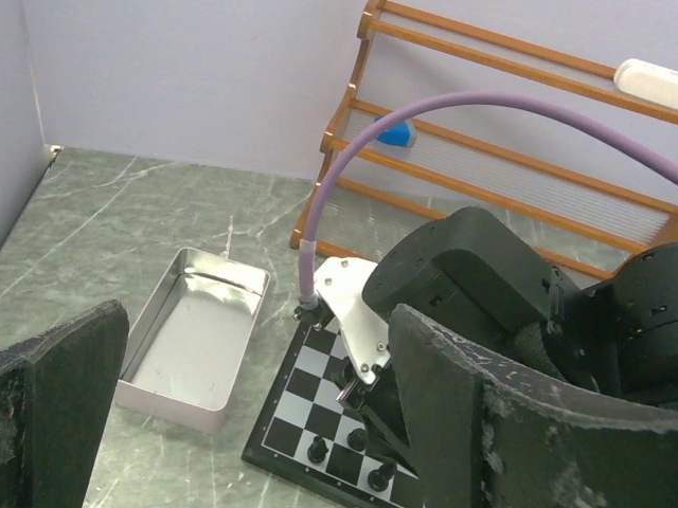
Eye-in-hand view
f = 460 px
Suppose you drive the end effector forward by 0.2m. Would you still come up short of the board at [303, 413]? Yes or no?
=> no
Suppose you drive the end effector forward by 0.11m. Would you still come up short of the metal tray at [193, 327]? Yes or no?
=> yes
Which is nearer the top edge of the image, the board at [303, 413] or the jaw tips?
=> the jaw tips
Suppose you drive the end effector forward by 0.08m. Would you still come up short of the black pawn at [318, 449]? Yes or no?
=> no
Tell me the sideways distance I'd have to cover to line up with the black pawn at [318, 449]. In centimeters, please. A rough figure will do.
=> right: 5cm
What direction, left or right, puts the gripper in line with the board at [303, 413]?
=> right
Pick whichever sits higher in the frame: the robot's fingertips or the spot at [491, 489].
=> the robot's fingertips
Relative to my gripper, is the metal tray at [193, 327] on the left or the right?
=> left
